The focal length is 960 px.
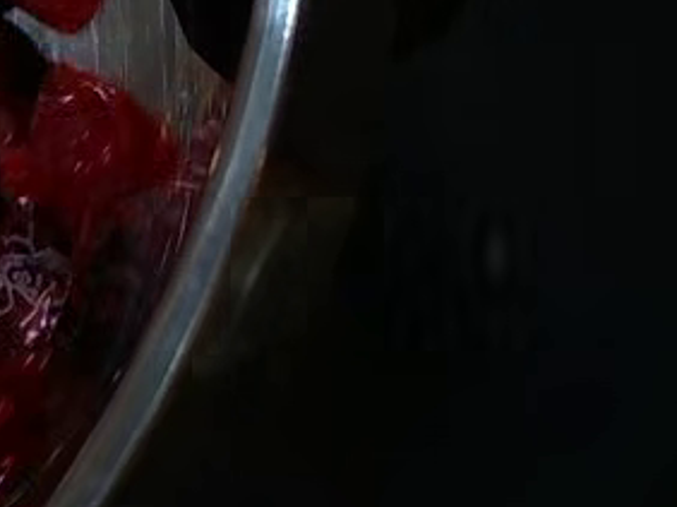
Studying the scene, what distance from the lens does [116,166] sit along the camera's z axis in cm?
12.7

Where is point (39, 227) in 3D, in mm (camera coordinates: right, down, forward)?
(-42, -4, 129)

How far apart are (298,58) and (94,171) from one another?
6.6 centimetres

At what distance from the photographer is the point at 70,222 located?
0.421 ft

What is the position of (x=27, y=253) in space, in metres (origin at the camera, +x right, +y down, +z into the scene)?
(-0.043, 0.000, 0.128)

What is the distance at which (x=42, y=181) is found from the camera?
130 mm

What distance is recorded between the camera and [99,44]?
0.134 metres

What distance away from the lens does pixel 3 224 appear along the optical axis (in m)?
0.131

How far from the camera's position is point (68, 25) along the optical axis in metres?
0.134

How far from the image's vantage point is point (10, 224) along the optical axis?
130mm

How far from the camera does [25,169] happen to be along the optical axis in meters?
0.130

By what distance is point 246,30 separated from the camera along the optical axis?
71 millimetres

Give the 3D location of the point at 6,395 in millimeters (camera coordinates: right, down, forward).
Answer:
(-46, 19, 128)
